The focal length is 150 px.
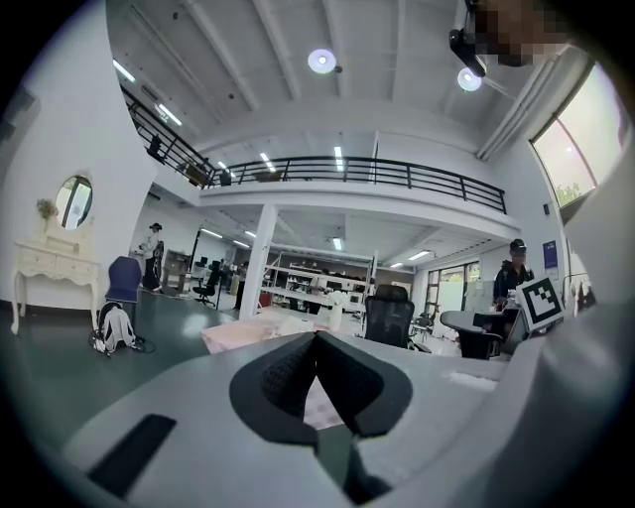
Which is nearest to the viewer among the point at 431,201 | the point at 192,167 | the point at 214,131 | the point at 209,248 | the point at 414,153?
the point at 431,201

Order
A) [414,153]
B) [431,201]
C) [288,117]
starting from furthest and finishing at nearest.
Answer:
[288,117] > [414,153] > [431,201]

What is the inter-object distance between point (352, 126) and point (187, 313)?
5601 mm

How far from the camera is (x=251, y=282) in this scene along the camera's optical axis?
2526mm

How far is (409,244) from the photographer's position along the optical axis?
150.72 inches

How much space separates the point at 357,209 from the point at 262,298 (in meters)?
2.414

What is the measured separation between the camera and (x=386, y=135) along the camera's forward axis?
9.455 ft

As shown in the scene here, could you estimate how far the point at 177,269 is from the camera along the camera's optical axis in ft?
12.611

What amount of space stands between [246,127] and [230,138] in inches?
26.23

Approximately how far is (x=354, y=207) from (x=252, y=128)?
14.707 ft

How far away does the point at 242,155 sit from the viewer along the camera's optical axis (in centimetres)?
591.2

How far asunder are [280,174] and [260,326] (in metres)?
3.387

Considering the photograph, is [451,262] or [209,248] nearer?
[451,262]

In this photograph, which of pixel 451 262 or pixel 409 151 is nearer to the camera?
pixel 409 151

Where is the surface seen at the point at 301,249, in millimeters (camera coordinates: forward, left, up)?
(2612, 246, 93)

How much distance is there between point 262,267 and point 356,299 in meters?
1.939

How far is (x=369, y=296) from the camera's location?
147.0 cm

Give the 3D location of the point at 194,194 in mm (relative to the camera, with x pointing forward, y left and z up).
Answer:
(3192, 3186, 1594)

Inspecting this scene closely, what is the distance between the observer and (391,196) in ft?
7.268

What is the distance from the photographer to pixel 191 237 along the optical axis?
13.944 feet

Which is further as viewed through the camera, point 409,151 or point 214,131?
point 214,131

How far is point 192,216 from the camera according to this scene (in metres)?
4.178

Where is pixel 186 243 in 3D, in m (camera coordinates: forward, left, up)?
(4.046, 4.262, 0.374)
